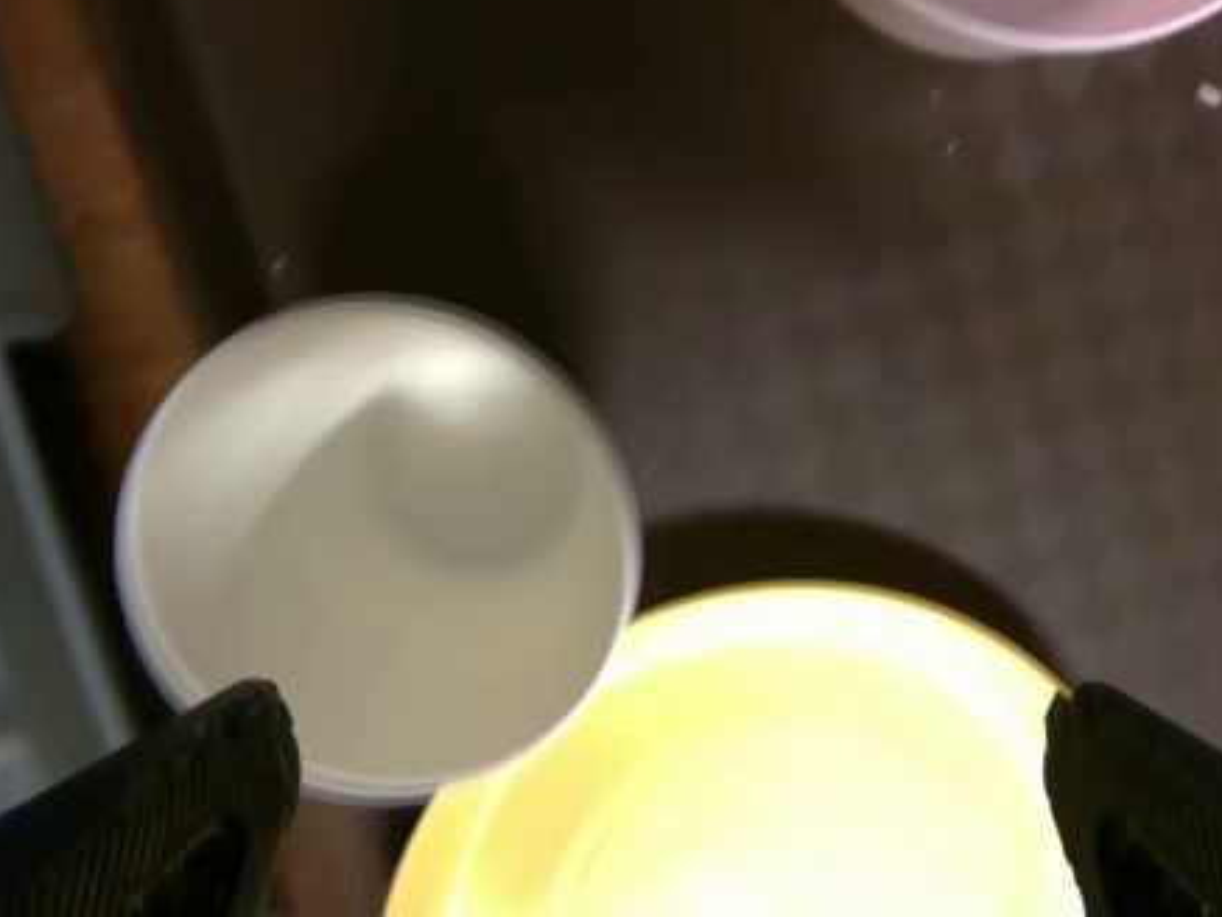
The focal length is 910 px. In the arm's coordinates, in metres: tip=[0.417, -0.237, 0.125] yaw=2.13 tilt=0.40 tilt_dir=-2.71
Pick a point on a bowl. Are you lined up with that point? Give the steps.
Bowl: at (418, 437)
Spot straight below the gripper: (629, 523)
Gap right in the image ~ -0.049 m
Gap up in the image ~ 0.021 m
Image right, in the arm's axes = (cos(yaw), sin(yaw)) = (cos(2.13), sin(2.13)) = (-0.531, 0.848)
Image up, in the arm's axes = (-sin(yaw), cos(yaw)) = (-0.848, -0.531)
Move = gap right * image right + gap up * image up = -0.049 * (-0.531, 0.848) + 0.021 * (-0.848, -0.531) = (0.008, -0.053) m
Goal = tip + move = (0.417, -0.237) + (0.008, -0.053) = (0.425, -0.290) m
Distance to move = sqrt(0.008**2 + (-0.053)**2) = 0.054 m
Lined up (within 0.02 m)? 0.054 >= 0.02, so no
